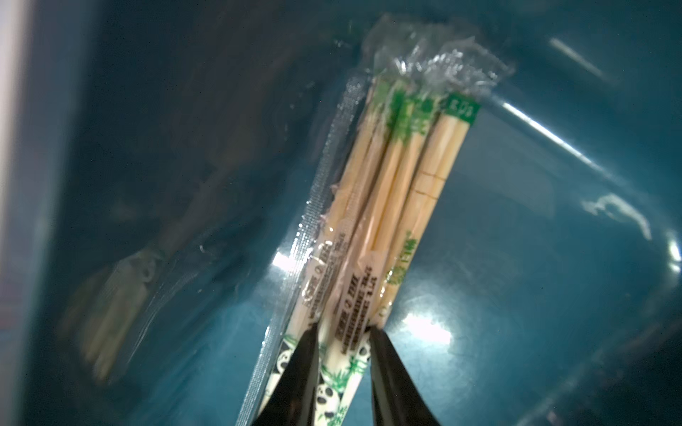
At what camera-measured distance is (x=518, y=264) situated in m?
0.09

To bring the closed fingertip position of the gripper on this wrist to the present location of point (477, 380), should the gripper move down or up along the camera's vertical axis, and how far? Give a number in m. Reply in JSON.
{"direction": "down", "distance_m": 0.019}

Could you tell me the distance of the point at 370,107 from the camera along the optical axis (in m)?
0.07

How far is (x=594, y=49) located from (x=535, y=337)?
0.309 feet

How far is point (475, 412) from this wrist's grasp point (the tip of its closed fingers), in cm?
7.1

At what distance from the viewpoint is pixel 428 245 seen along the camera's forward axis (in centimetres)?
8.8

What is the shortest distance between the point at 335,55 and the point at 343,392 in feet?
0.37

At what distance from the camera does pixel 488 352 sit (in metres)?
0.10

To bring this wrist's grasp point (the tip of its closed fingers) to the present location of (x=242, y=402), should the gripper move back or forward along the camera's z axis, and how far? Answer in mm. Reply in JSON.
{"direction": "forward", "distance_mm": 22}

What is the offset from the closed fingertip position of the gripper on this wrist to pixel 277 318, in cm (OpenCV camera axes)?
(-2.7, -0.7, 0.7)

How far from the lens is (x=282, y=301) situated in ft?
0.33

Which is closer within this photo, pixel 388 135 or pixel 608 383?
pixel 388 135

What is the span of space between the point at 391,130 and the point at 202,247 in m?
0.08

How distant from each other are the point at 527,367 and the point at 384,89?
11.8 centimetres

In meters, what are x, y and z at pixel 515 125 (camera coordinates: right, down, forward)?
(0.055, -0.025, 0.075)

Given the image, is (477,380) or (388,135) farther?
(477,380)

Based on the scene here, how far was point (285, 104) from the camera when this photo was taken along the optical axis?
3.10 inches

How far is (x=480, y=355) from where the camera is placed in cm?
9.9

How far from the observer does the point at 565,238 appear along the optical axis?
8.3 cm

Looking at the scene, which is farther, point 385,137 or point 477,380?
point 477,380

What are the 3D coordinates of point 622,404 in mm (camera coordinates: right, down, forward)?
(112, 72, 94)

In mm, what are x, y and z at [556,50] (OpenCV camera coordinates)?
(61, -43, 68)

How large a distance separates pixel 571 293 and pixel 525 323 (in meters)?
0.02

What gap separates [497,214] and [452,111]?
0.04 meters

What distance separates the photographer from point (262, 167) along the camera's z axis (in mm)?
85
